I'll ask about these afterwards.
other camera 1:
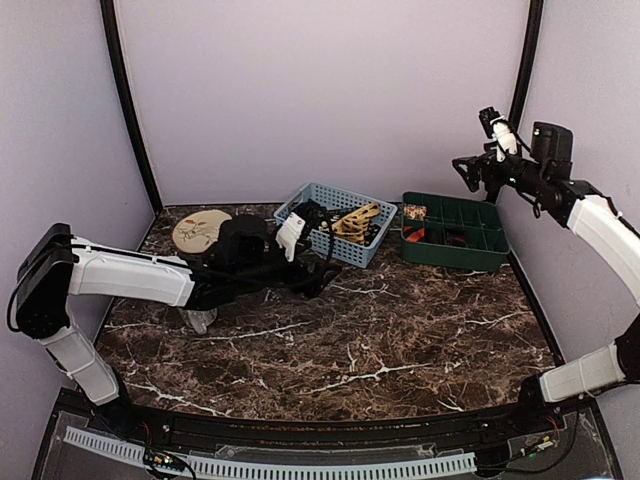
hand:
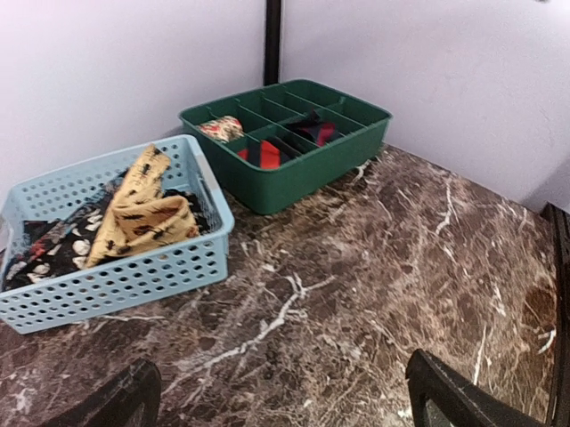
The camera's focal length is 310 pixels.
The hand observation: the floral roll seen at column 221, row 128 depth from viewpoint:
44 cm
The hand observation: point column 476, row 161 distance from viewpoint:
55 cm
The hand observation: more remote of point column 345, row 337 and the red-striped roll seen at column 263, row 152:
The red-striped roll seen at column 263, row 152
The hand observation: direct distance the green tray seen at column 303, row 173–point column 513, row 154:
46 cm
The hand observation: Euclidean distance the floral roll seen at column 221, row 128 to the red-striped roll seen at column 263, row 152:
9 cm
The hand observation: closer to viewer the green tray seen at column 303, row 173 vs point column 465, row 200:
The green tray seen at column 303, row 173
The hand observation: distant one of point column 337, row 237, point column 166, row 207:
Point column 337, row 237
